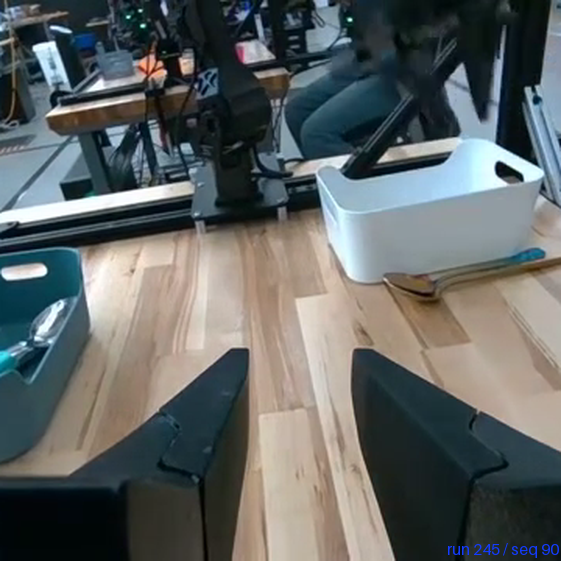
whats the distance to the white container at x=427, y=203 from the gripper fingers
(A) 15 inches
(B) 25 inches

(A)

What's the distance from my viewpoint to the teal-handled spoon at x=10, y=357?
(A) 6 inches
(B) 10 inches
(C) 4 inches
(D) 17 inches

(D)

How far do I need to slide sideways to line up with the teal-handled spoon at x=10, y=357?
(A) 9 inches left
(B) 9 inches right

(A)

